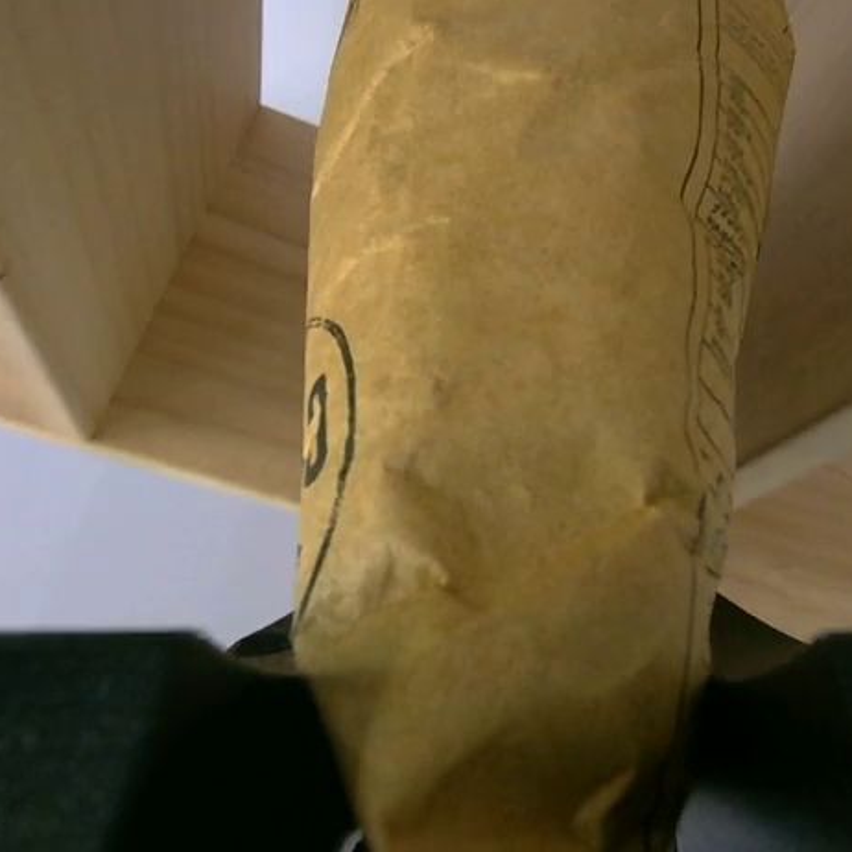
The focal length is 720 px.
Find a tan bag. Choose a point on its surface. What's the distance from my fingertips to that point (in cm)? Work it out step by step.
Where the fingertips would meet: pixel (520, 511), depth ≈ 14.9 cm
Tan bag: pixel (548, 141), depth ≈ 7.8 cm
Ahead = object depth − fingertip depth = 7.8 − 14.9 = -7.1 cm
Right of the fingertips ≈ 0.4 cm
Down from the fingertips ≈ -4.9 cm
Total distance = √(ahead² + right² + down²) = √((-7.1)² + 0.4² + (-4.9)²) = 8.6 cm
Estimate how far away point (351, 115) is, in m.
0.090
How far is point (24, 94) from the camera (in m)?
0.177
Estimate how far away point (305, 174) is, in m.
0.362
